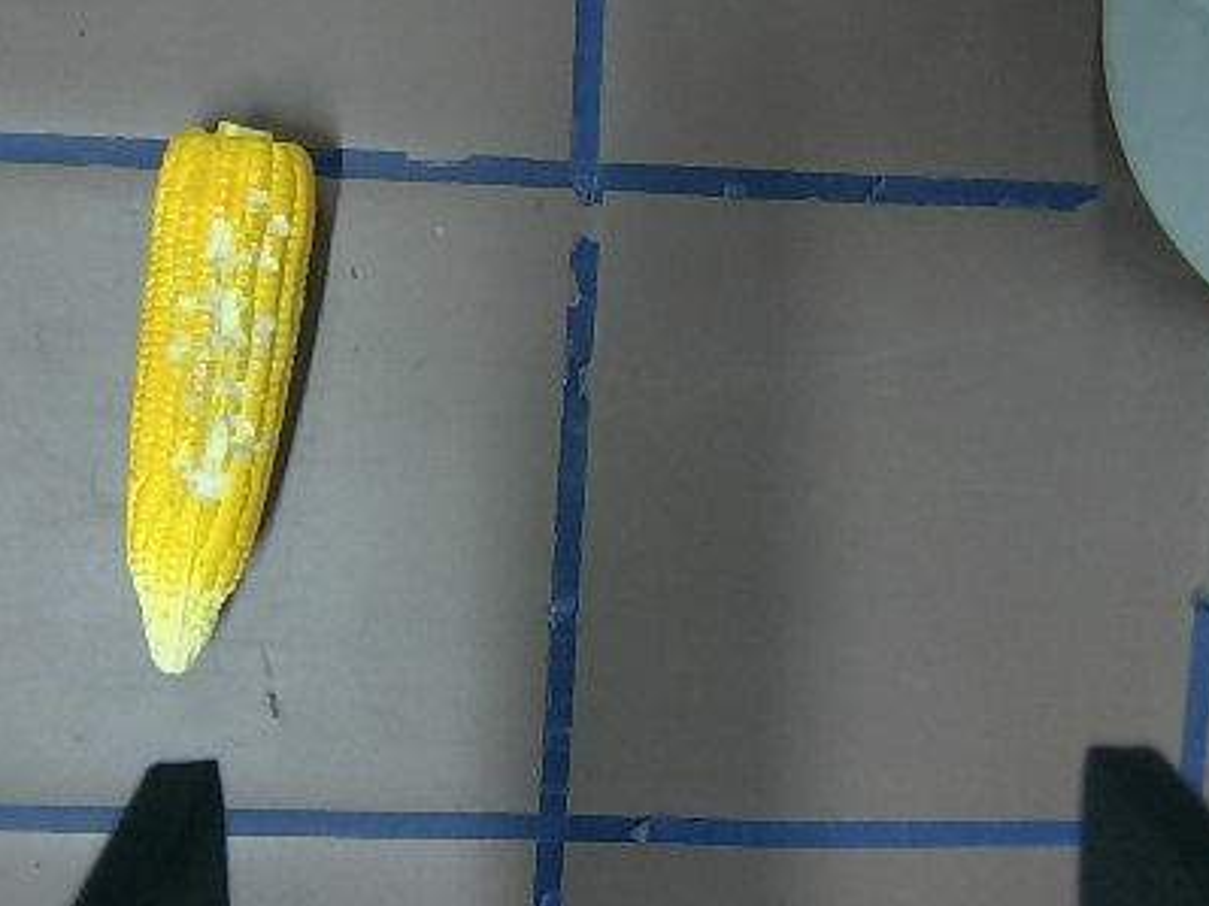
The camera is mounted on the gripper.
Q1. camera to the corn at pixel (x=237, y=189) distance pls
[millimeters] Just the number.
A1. 444

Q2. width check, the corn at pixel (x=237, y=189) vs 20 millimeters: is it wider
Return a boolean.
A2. True

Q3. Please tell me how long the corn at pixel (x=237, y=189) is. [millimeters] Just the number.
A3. 183

